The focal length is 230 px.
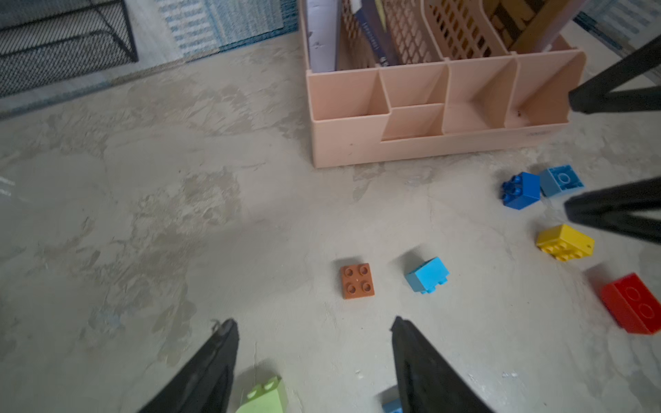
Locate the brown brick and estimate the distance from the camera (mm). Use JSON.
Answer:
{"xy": [357, 280], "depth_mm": 242}

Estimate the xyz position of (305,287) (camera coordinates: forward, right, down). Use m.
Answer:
(0.257, -0.016, 0.090)

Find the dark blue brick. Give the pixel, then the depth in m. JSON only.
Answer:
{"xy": [520, 189], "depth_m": 0.271}

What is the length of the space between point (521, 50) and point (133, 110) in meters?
0.544

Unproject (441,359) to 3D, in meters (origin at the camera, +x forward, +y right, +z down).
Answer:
(0.072, 0.038, 0.047)

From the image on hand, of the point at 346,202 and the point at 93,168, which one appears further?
the point at 93,168

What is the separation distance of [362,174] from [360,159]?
0.019m

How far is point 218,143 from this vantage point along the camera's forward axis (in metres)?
0.333

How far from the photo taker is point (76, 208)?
0.972ft

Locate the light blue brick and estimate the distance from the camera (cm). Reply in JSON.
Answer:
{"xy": [427, 274], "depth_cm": 23.3}

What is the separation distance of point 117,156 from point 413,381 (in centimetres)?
41.7

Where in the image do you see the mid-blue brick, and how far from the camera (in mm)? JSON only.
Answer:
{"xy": [562, 181], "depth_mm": 286}

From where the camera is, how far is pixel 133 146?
0.331m

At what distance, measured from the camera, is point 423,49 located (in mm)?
307

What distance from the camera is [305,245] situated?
27.5cm

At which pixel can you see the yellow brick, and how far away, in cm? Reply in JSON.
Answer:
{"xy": [565, 243], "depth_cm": 24.7}

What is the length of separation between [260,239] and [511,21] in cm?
40.4

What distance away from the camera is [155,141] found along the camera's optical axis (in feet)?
1.100

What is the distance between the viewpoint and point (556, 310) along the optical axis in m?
0.245

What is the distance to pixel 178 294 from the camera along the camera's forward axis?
256 millimetres

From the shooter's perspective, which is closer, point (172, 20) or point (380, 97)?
point (380, 97)

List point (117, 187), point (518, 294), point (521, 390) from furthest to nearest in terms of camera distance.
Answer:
point (117, 187) > point (518, 294) > point (521, 390)
